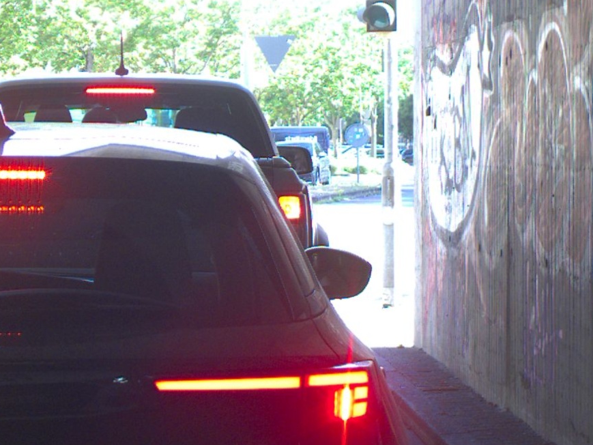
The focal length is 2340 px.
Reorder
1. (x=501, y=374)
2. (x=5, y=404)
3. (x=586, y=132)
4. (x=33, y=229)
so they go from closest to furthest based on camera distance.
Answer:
(x=5, y=404), (x=33, y=229), (x=586, y=132), (x=501, y=374)

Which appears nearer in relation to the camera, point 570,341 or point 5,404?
point 5,404

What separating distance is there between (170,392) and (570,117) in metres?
6.72

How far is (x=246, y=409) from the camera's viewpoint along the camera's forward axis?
443cm

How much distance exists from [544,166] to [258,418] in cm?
725

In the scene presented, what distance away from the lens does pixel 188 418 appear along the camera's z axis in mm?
4273

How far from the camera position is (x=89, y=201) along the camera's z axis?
470 centimetres

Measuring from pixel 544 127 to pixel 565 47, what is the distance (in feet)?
2.30

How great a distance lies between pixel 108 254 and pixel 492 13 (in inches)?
345

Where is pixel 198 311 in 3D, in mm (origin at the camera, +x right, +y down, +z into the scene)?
(-193, 174, 4598)

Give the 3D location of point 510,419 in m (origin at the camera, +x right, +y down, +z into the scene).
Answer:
(1.09, 1.00, 11.98)

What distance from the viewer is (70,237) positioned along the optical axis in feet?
15.4

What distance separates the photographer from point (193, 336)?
4.43 metres

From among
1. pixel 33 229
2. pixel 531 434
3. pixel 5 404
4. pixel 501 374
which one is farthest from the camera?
pixel 501 374

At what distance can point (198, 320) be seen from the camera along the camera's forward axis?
15.1 feet

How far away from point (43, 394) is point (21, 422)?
0.07 metres

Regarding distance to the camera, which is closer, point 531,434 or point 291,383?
point 291,383

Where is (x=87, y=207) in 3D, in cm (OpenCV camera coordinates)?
(-43, -3, 483)

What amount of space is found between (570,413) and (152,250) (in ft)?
20.8

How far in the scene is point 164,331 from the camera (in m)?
4.46

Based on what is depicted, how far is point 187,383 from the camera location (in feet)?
14.1

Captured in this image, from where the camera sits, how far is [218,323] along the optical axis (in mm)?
4539
